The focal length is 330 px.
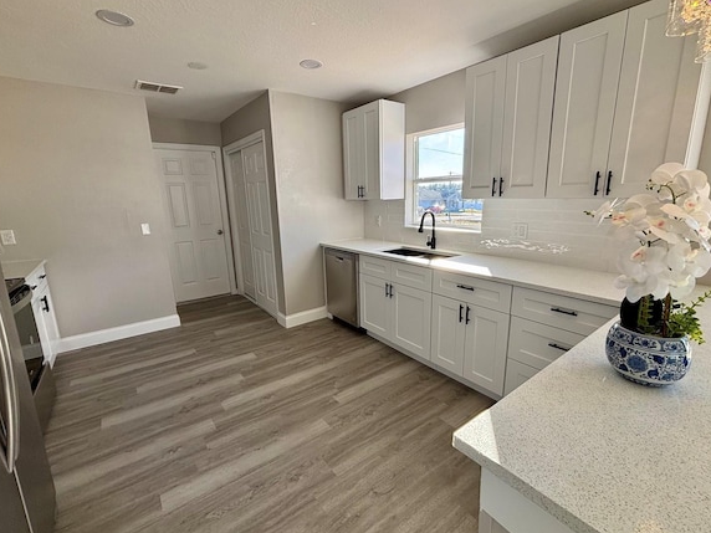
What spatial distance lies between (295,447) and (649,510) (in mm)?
1776

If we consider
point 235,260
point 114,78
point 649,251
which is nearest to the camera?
point 649,251

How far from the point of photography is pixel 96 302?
338 centimetres

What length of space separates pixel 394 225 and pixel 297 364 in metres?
1.83

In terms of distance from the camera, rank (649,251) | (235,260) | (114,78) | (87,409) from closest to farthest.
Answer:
(649,251) → (87,409) → (114,78) → (235,260)

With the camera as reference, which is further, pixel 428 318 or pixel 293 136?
pixel 293 136

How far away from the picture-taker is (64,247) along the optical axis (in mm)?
3163

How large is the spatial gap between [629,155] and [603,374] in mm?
1400

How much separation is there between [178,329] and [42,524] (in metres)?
2.56

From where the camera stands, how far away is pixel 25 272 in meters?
2.54

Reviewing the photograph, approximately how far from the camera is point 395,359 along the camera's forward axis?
2992 mm

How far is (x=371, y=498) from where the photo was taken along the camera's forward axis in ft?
5.38

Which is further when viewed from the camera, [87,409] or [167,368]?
[167,368]

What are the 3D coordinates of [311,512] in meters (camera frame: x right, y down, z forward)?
(-0.21, 1.17, 1.58)

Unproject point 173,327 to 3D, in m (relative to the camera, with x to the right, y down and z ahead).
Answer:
(-2.09, 0.70, 3.82)

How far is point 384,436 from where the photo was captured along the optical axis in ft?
6.71

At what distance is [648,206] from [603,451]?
0.63 meters

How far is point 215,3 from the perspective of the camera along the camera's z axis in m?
1.82

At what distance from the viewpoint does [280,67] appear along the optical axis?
2710 mm

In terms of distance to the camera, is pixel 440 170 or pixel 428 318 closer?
pixel 428 318

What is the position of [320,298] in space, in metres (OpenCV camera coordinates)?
(-0.42, 0.39, 3.98)

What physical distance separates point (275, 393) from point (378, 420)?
0.83 m

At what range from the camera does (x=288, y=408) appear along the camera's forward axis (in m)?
2.34
